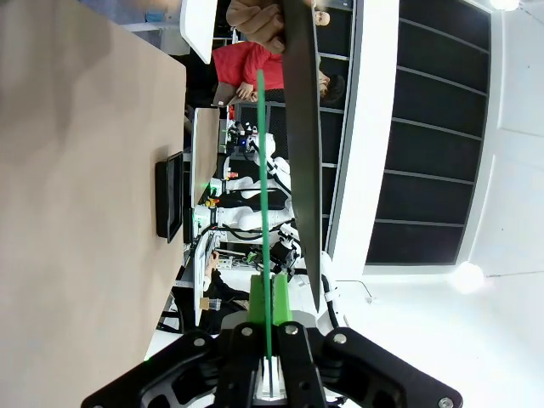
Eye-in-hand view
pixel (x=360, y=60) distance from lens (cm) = 415.2
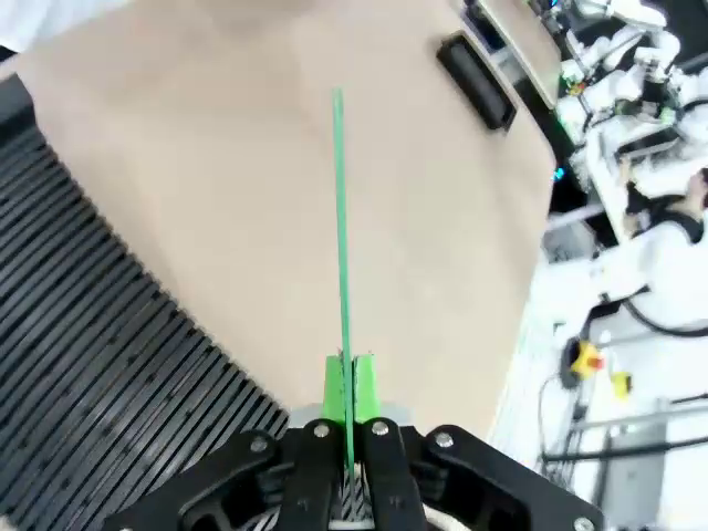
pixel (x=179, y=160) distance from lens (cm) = 27.8
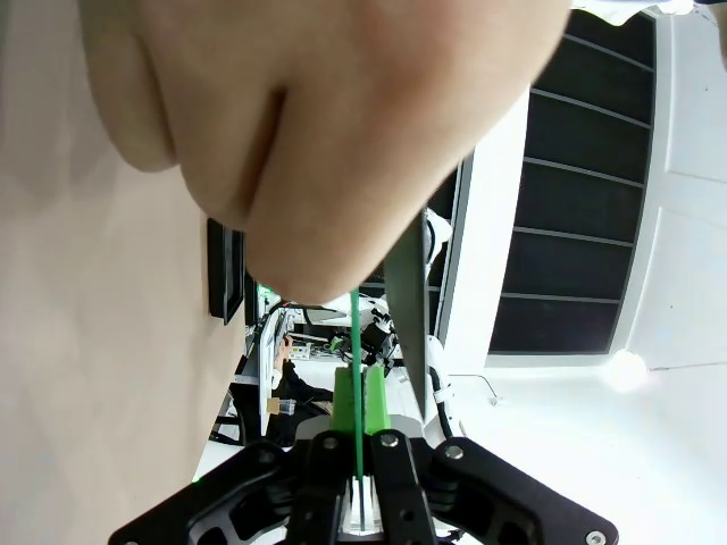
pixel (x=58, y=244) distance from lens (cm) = 22.9
